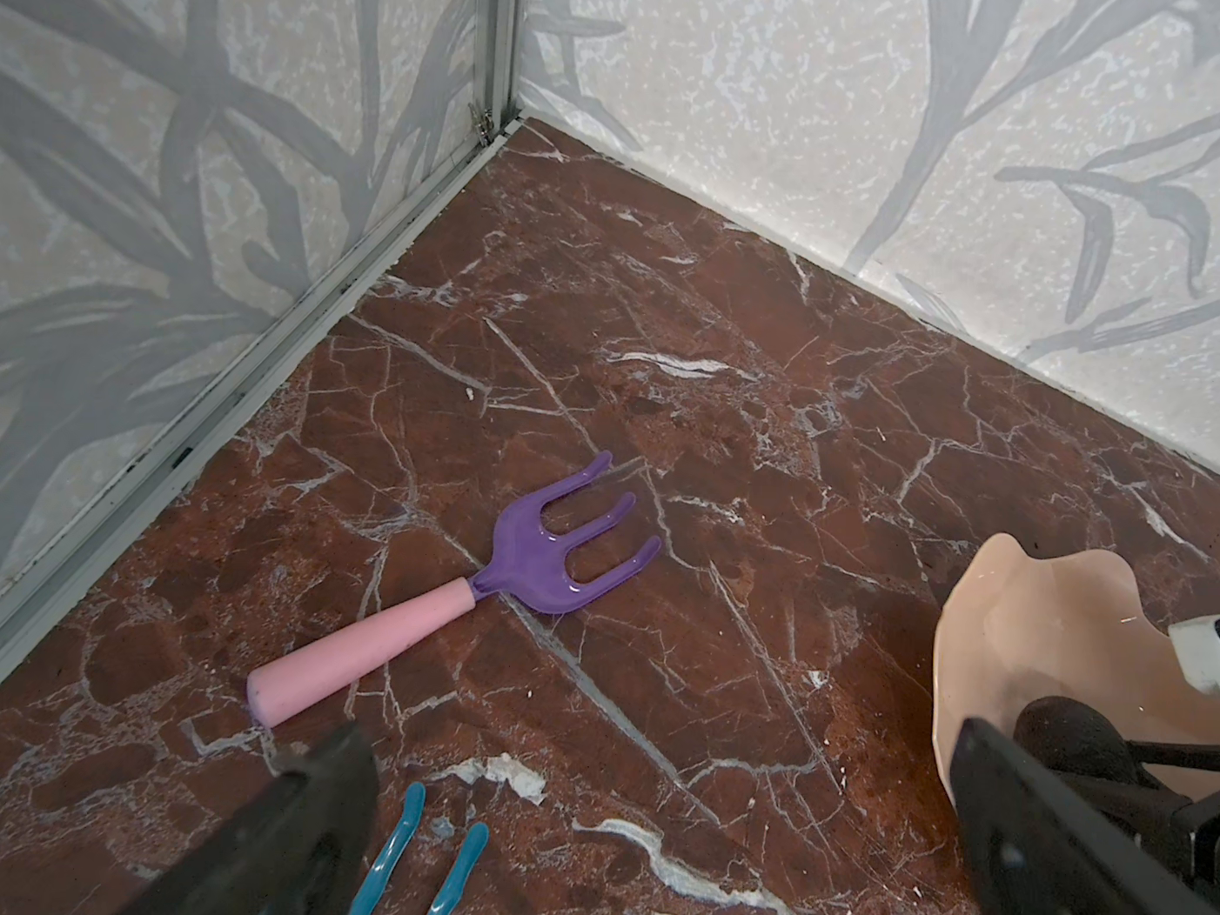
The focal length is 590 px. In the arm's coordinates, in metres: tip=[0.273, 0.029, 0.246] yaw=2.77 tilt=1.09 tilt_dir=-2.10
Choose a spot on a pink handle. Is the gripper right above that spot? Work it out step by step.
Pink handle: at (313, 671)
Where the gripper would land: (508, 823)
Error right in the picture ≈ -0.098 m
Error up in the picture ≈ 0.054 m
Picture right, in the arm's axes = (cos(yaw), sin(yaw)) = (cos(2.77), sin(2.77)) = (-0.932, 0.363)
Picture up, in the arm's axes = (-sin(yaw), cos(yaw)) = (-0.363, -0.932)
Move = error right · picture right + error up · picture up = -0.098 · (-0.932, 0.363) + 0.054 · (-0.363, -0.932) = (0.072, -0.086) m
New position = tip + move = (0.273, 0.029) + (0.072, -0.086) = (0.345, -0.057) m
Length of the move = √(0.072² + (-0.086)²) = 0.112 m
Lined up (within 0.02 m)? 0.112 ≥ 0.02, so no
